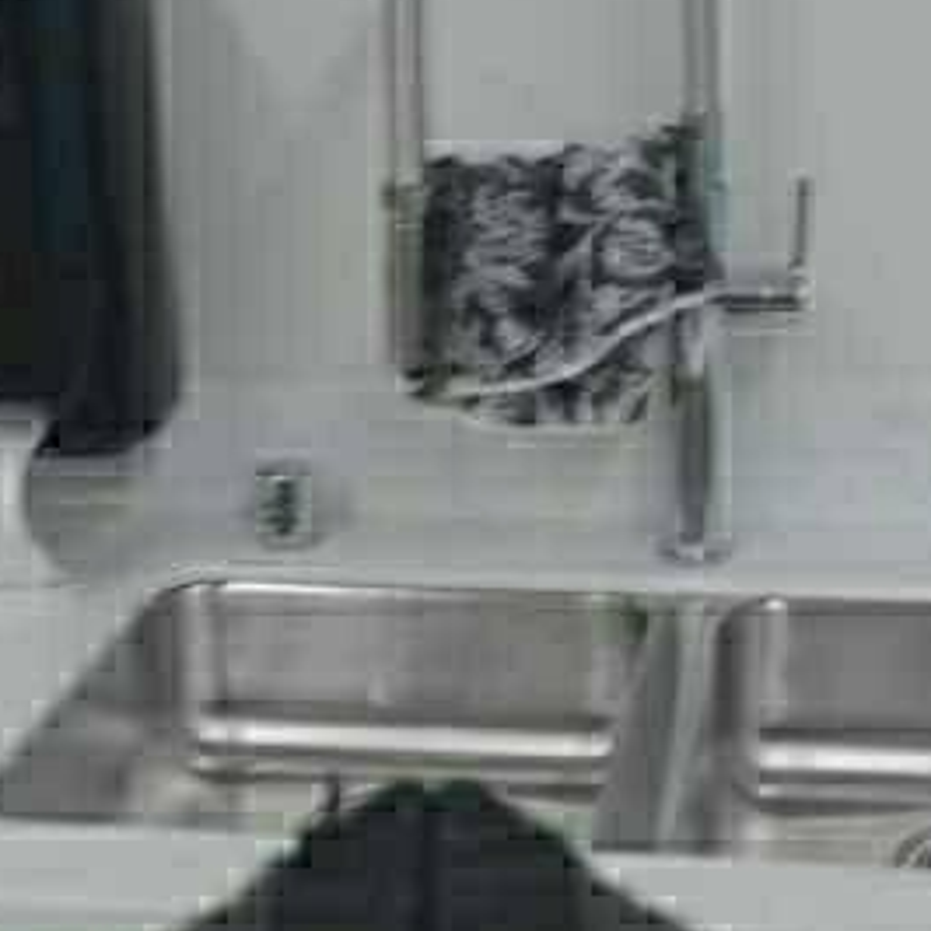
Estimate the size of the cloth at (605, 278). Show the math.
Physical size ≈ 17.3 cm
Endpoints: (432, 289), (715, 272)
Size in the image = √((715 − 432)² + (289 − 272)²) = 284 px
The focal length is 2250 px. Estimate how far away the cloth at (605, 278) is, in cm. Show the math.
Depth = focal length × physical size / size in the image = 2250 × 17.3 / 284 = 137.1 cm
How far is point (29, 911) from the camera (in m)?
1.068
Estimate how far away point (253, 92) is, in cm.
143.6
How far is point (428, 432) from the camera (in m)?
1.500
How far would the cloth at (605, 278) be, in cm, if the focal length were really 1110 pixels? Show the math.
Depth = focal length × physical size / size in the image = 1110 × 17.3 / 284 = 67.6 cm
